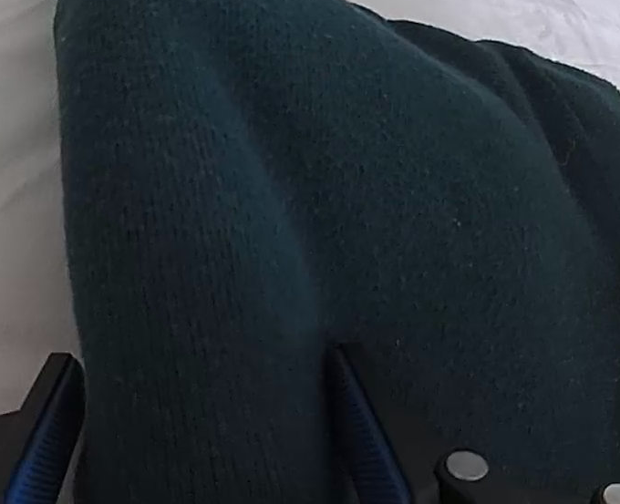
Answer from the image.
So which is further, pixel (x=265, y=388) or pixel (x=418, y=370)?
Pixel (x=418, y=370).

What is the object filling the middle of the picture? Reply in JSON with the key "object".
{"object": "dark green knitted fabric, probably a garment"}

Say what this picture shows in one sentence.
A close-up of dark green knitted fabric, probably a garment, lying on a white cloth surface, with your gripper's fingers at the bottom edge.

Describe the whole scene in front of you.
A dark teal-green piece of knitted fabric with soft folds fills most of the view. It rests on a pale, whitish cloth surface that shows along the left side and in the upper right corner. Your black gripper fingers, with ridged blue inner faces, reach in from the bottom, one at the lower left and the other near the bottom centre against the fabric.

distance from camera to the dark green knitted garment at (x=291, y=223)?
Approx. 12.4 centimeters.

